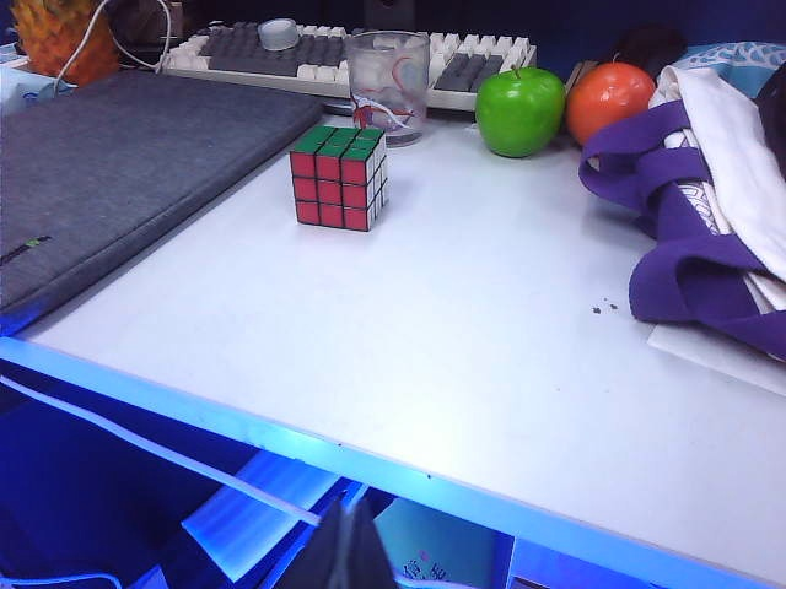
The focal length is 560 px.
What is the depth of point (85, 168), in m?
0.459
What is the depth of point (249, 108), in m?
0.574
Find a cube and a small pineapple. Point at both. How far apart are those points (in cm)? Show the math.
Cube: pixel (337, 162), depth ≈ 39.1 cm
Small pineapple: pixel (50, 25), depth ≈ 62.1 cm
Difference across the image ≈ 40.2 cm
Depth difference = 62.1 − 39.1 = 23.0 cm
Straight-line distance = √(difference across the image² + depth difference²) = √(40.2² + 23.0²) = 46.3 cm
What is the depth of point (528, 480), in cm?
24.8
